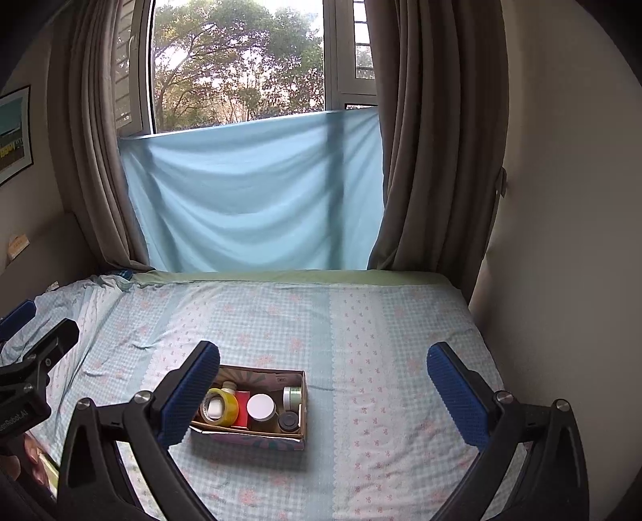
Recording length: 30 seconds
Question: Pixel (181, 231) is how far from the camera, in centimeters?
Answer: about 114.5 cm

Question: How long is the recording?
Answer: 30 seconds

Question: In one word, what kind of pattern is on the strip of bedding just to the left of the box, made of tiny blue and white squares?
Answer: Checked

Question: how far away is the white-lidded jar at pixel (261, 406) from the camera in this shot
I need it in centimeters.
Answer: about 51.8 cm

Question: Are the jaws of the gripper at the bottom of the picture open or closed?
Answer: Open

Question: Tell me the distance from the camera to pixel (457, 459). I need it in centimeters.
Answer: about 39.9 cm

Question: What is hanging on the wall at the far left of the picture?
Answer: A framed picture

